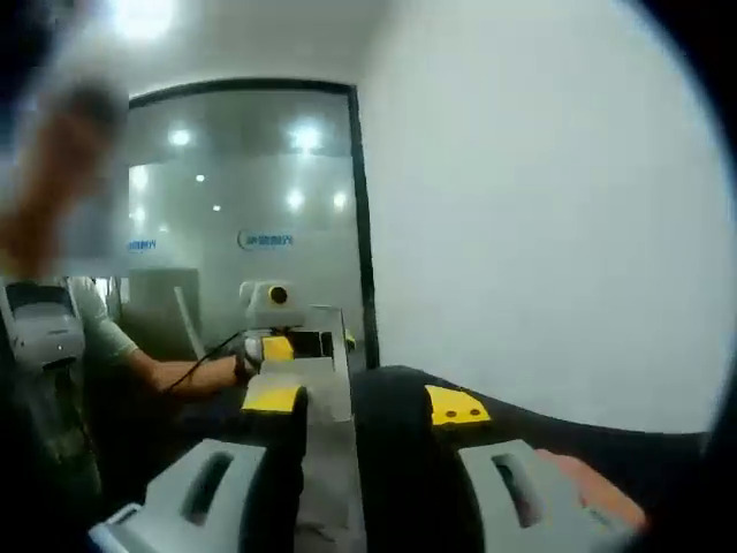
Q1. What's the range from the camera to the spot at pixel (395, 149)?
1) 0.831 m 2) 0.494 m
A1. 1) 0.831 m

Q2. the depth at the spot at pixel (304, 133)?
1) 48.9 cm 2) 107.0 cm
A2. 2) 107.0 cm

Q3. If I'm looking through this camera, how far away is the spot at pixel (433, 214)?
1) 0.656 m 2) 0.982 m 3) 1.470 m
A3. 1) 0.656 m

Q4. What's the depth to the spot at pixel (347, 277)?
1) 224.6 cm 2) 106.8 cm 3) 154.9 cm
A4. 2) 106.8 cm

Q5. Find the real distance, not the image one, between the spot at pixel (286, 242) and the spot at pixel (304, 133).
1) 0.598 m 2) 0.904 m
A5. 1) 0.598 m

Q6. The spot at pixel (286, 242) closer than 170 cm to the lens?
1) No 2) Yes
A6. 2) Yes

